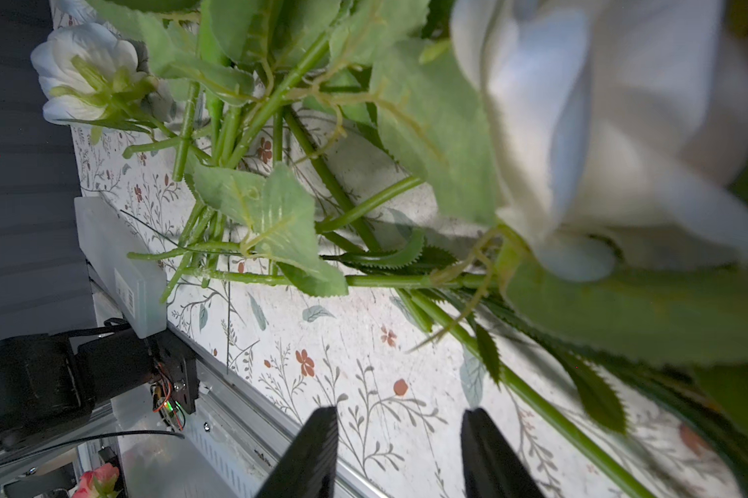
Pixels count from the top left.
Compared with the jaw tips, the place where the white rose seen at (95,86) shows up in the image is higher.
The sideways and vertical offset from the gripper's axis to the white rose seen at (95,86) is 24 cm to the left and 7 cm up.
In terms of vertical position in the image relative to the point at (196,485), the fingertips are further up.
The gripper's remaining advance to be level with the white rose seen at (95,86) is 22 cm.
